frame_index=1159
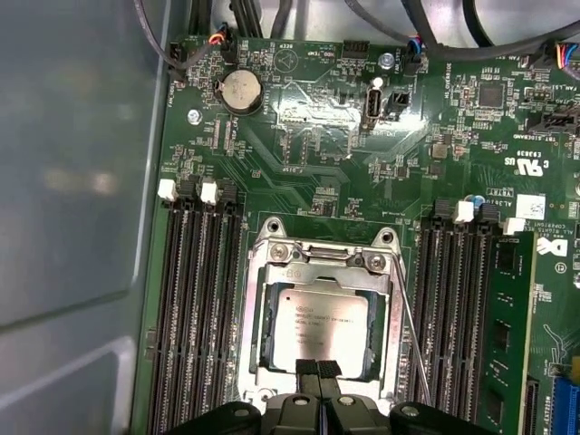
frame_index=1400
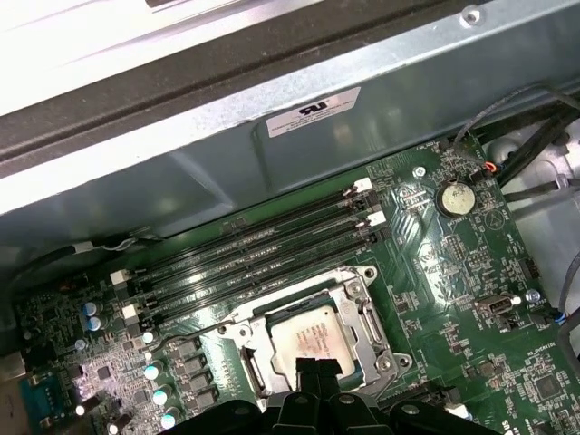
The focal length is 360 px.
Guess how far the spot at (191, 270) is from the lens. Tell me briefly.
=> About 21.5 cm from the camera.
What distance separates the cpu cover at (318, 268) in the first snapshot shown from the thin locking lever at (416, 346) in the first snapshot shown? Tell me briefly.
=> Just about 6.0 cm.
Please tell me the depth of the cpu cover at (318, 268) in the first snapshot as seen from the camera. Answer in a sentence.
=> It's about 17.0 cm away.
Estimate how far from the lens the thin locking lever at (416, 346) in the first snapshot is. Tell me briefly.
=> 17.0 cm from the camera.
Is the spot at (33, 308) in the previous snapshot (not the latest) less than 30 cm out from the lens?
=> Yes
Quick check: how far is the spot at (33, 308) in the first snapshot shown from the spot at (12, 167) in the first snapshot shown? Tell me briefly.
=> About 4.5 cm, straight-line.
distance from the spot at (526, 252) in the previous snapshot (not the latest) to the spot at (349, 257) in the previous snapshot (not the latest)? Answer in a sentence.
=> The distance is about 7.2 cm.
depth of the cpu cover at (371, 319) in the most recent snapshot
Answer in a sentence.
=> The depth is 20.7 cm.
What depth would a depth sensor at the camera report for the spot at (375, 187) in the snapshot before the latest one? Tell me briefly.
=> About 17.6 cm from the camera.
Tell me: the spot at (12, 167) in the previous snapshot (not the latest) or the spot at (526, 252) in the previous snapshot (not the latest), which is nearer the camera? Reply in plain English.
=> The spot at (12, 167) in the previous snapshot (not the latest), by the look of it.
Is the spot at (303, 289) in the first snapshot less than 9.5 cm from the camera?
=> No
